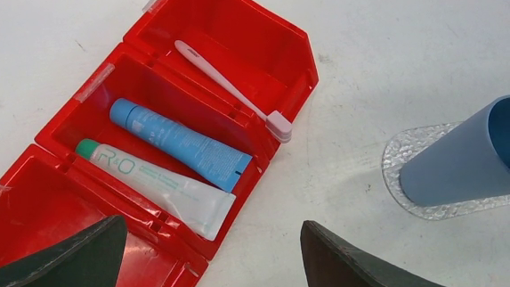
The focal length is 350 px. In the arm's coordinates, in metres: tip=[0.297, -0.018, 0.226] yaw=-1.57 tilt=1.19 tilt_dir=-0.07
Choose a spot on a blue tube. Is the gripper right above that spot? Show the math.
Blue tube: at (216, 160)
Spot straight below the gripper: (187, 260)
Error right in the picture ≈ 0.023 m
Error up in the picture ≈ 0.095 m
Picture right, in the arm's axes = (cos(yaw), sin(yaw)) = (cos(-1.57), sin(-1.57)) = (0.001, -1.000)
Picture up, in the arm's axes = (-sin(yaw), cos(yaw)) = (1.000, 0.001)
Move = error right × picture right + error up × picture up = 0.023 × (0.001, -1.000) + 0.095 × (1.000, 0.001) = (0.095, -0.023) m
Target = tip + move = (0.297, -0.018) + (0.095, -0.023) = (0.392, -0.041) m
Distance to move = √(0.095² + (-0.023)²) = 0.098 m
Lined up (within 0.02 m)? 0.098 ≥ 0.02, so no
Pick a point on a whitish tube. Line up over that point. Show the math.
Whitish tube: at (198, 204)
Spot straight below the gripper: (187, 260)
Error right in the picture ≈ 0.007 m
Error up in the picture ≈ 0.050 m
Picture right, in the arm's axes = (cos(yaw), sin(yaw)) = (cos(-1.57), sin(-1.57)) = (0.001, -1.000)
Picture up, in the arm's axes = (-sin(yaw), cos(yaw)) = (1.000, 0.001)
Move = error right × picture right + error up × picture up = 0.007 × (0.001, -1.000) + 0.050 × (1.000, 0.001) = (0.050, -0.007) m
Target = tip + move = (0.297, -0.018) + (0.050, -0.007) = (0.347, -0.025) m
Distance to move = √(0.050² + (-0.007)²) = 0.050 m
Lined up already (within 0.02 m)? 0.050 ≥ 0.02, so no
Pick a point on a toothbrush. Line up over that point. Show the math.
Toothbrush: at (277, 124)
Spot straight below the gripper: (187, 260)
Error right in the picture ≈ 0.077 m
Error up in the picture ≈ 0.127 m
Picture right, in the arm's axes = (cos(yaw), sin(yaw)) = (cos(-1.57), sin(-1.57)) = (0.001, -1.000)
Picture up, in the arm's axes = (-sin(yaw), cos(yaw)) = (1.000, 0.001)
Move = error right × picture right + error up × picture up = 0.077 × (0.001, -1.000) + 0.127 × (1.000, 0.001) = (0.127, -0.077) m
Target = tip + move = (0.297, -0.018) + (0.127, -0.077) = (0.424, -0.095) m
Distance to move = √(0.127² + (-0.077)²) = 0.149 m
Lined up already (within 0.02 m)? 0.149 ≥ 0.02, so no
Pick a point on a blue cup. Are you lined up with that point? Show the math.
Blue cup: at (465, 167)
Spot straight below the gripper: (187, 260)
Error right in the picture ≈ 0.241 m
Error up in the picture ≈ 0.083 m
Picture right, in the arm's axes = (cos(yaw), sin(yaw)) = (cos(-1.57), sin(-1.57)) = (0.001, -1.000)
Picture up, in the arm's axes = (-sin(yaw), cos(yaw)) = (1.000, 0.001)
Move = error right × picture right + error up × picture up = 0.241 × (0.001, -1.000) + 0.083 × (1.000, 0.001) = (0.083, -0.241) m
Target = tip + move = (0.297, -0.018) + (0.083, -0.241) = (0.380, -0.259) m
Distance to move = √(0.083² + (-0.241)²) = 0.255 m
Lined up (within 0.02 m)? 0.255 ≥ 0.02, so no
